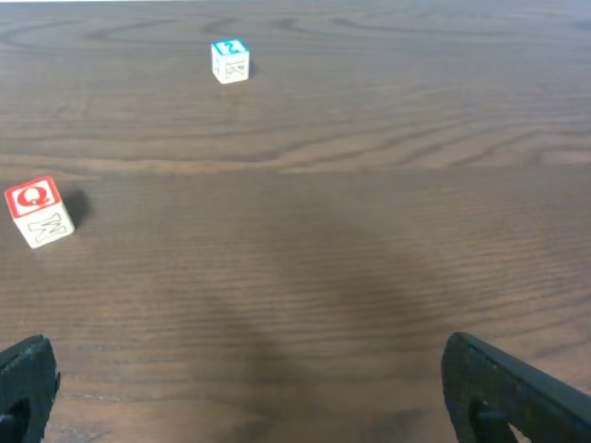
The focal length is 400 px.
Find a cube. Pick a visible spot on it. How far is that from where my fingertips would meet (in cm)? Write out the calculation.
Where the fingertips would meet: pixel (241, 366), depth: about 9.5 cm
Cube: pixel (40, 214), depth: about 25.3 cm
Ahead = object depth - fingertip depth = 25.3 - 9.5 = 15.8 cm
Right of the fingertips: about -12.9 cm
Down from the fingertips: about -3.8 cm
Distance = sqrt(ahead^2 + right^2 + down^2) = sqrt(15.8^2 + (-12.9)^2 + (-3.8)^2) = 20.7 cm
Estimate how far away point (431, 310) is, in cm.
24.1
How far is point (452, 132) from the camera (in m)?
0.357
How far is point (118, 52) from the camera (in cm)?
43.8
